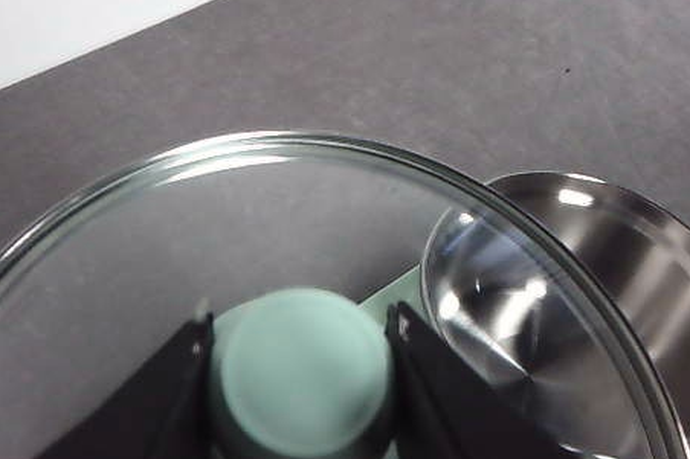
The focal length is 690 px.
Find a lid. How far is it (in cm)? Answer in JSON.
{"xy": [226, 220], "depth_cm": 17.1}
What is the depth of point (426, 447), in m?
0.09
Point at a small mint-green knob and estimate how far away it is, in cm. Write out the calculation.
Location: (301, 360)
Endpoints: (209, 393), (390, 393)
Size in the image = 390 - 209 = 181 px
Real size ≈ 2.7 cm
Depth = focal length × real size / size in the image = 690 × 2.7 / 181 = 10.3 cm
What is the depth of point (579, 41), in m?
0.69
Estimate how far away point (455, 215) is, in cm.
17.2
